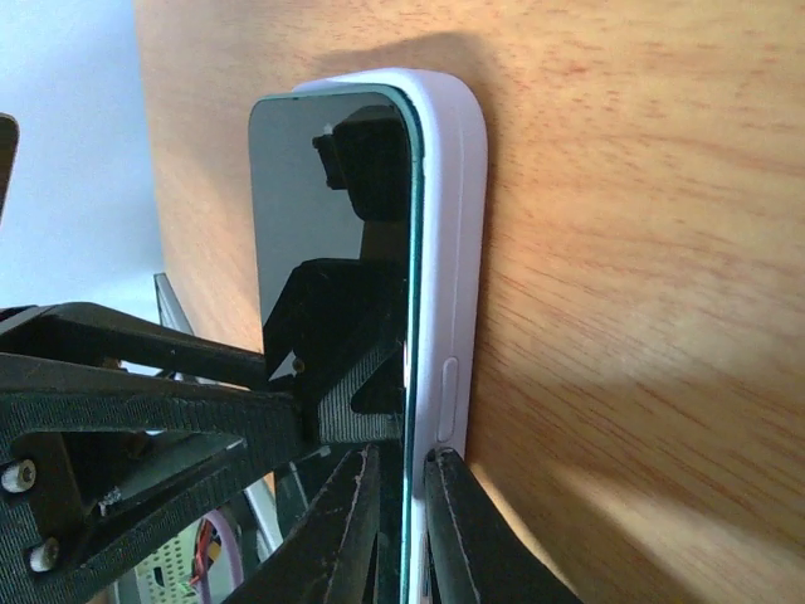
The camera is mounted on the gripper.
**Question:** in gripper frame, up/down to the phone @ (370, 157)? Answer in millimetres.
**Answer:** 56 millimetres up

**Question:** sideways offset the phone @ (370, 157) vs gripper
Answer in millimetres.
**Answer:** 6 millimetres left

**Question:** How far must the end effector move forward until its tips are level with the phone @ (370, 157)? Answer in millimetres.
**Answer:** 20 millimetres

